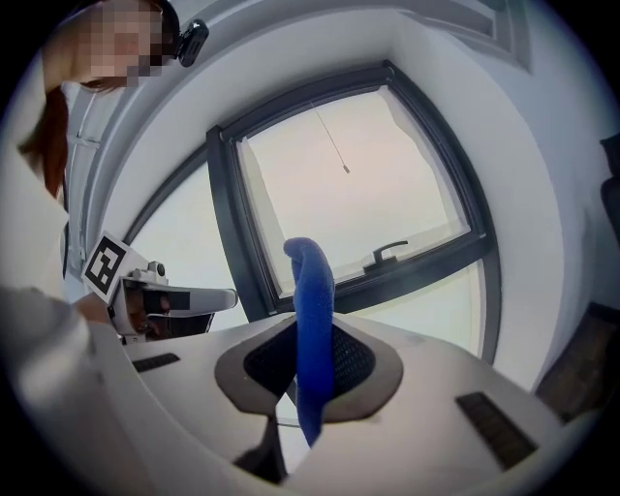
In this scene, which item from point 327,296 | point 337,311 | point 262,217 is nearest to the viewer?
point 327,296

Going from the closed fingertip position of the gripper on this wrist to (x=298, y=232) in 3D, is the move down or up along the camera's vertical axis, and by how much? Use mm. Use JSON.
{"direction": "up", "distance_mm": 92}

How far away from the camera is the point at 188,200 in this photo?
0.65m

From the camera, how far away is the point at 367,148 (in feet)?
1.61

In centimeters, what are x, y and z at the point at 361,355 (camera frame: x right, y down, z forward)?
(2.4, 5.6, 6.1)

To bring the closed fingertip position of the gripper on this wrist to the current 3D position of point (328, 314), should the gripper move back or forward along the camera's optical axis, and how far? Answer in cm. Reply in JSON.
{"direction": "back", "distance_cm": 2.7}

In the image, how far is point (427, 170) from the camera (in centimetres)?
44.4

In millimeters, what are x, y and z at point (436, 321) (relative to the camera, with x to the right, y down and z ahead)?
(470, 298, 421)

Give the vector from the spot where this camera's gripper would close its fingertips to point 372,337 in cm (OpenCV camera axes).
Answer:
(3.8, -0.3, -4.0)

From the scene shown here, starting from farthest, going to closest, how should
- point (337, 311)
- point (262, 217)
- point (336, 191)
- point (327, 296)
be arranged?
point (262, 217)
point (336, 191)
point (337, 311)
point (327, 296)

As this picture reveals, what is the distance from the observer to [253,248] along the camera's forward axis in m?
0.50

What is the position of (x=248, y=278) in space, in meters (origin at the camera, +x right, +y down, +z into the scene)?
(-0.224, 0.122, 0.474)

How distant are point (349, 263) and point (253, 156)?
611mm

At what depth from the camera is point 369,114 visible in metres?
0.48

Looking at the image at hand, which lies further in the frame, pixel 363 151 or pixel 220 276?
pixel 220 276

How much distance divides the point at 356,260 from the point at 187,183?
98.3 centimetres

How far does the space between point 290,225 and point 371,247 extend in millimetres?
312

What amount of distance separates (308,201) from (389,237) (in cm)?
32.4

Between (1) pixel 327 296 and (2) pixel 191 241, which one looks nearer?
(1) pixel 327 296

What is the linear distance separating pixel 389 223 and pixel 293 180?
40.0cm

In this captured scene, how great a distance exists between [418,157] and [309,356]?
0.69 metres

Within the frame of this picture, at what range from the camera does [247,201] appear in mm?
537

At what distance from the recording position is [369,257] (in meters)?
0.50

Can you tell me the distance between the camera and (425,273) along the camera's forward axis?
1.300 ft

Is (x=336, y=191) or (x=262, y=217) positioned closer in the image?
(x=336, y=191)

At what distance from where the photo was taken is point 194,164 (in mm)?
605

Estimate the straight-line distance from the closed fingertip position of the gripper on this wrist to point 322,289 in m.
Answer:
0.04
